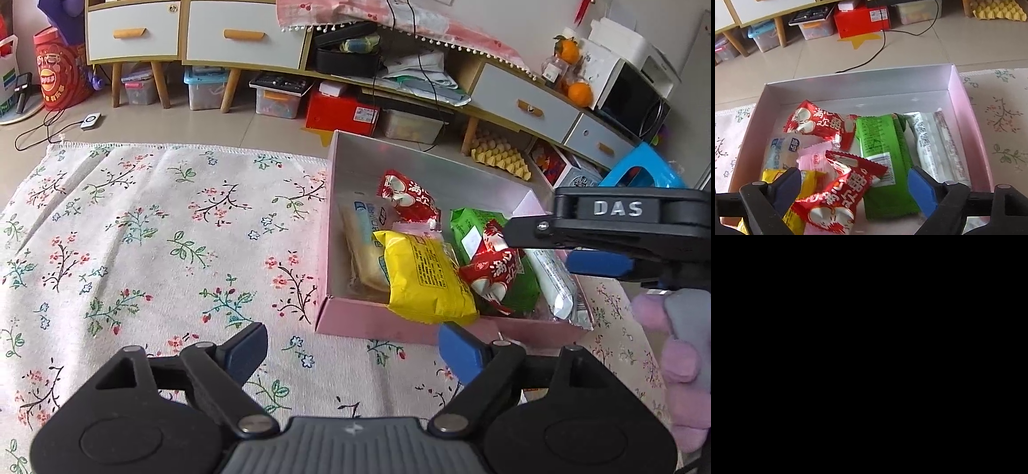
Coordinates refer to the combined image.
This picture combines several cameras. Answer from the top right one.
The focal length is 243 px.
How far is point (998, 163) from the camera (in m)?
0.225
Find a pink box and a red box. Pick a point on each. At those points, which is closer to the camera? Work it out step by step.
Pink box: pixel (855, 80), depth ≈ 30.2 cm
Red box: pixel (862, 19), depth ≈ 94.8 cm
Depths: 30.2 < 94.8
Answer: pink box
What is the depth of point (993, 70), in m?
0.314
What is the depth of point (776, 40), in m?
1.083
